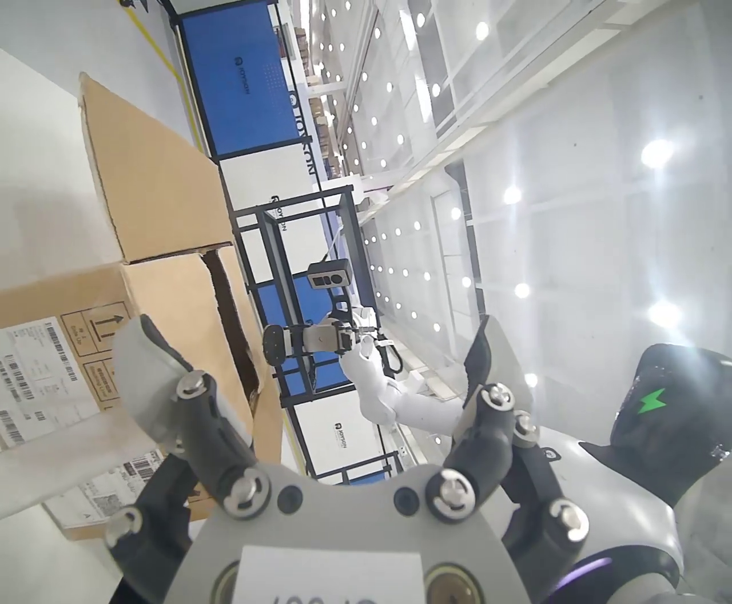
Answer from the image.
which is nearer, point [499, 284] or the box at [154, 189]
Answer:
The box at [154, 189].
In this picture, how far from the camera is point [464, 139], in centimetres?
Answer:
450.6 centimetres.
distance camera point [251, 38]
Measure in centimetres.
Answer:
271.0 centimetres.
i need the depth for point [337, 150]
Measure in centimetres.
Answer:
673.4 centimetres.
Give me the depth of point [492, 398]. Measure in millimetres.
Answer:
76 millimetres.
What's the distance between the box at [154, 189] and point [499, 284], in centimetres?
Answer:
546.2 centimetres.
